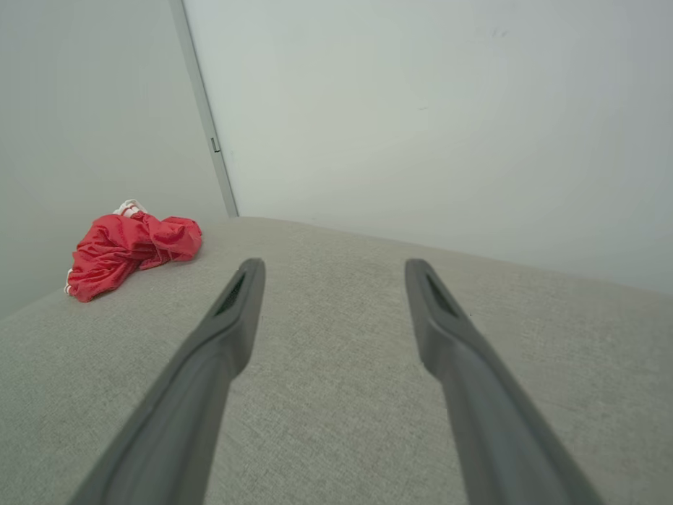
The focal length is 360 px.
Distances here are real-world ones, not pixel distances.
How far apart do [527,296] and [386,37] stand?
1.466 ft

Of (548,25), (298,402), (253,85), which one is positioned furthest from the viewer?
(253,85)

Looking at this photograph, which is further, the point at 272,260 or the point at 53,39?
the point at 53,39

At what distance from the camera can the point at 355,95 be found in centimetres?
62.3

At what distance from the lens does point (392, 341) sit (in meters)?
0.298

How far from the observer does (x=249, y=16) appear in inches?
26.90

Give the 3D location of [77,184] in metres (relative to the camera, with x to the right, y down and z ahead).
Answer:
(-0.511, -0.135, 0.673)

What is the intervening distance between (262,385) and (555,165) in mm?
474

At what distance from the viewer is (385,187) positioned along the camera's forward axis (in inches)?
26.09

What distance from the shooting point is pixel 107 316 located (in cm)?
39.0

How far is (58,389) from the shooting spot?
0.300 metres

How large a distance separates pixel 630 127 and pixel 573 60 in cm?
10.8

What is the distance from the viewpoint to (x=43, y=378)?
318mm

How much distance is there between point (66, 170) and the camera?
654 millimetres

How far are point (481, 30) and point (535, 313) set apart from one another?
0.389 m

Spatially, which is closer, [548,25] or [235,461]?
[235,461]

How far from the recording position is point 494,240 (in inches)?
22.74

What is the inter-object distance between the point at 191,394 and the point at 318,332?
254 millimetres

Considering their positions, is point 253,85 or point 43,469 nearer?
point 43,469

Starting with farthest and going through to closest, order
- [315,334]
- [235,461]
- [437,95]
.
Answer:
[437,95]
[315,334]
[235,461]

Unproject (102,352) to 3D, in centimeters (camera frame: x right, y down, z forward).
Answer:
(-22.9, 9.8, 33.5)

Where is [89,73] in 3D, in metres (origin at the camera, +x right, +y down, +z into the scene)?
(-0.477, -0.347, 0.652)

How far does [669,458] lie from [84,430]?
386mm
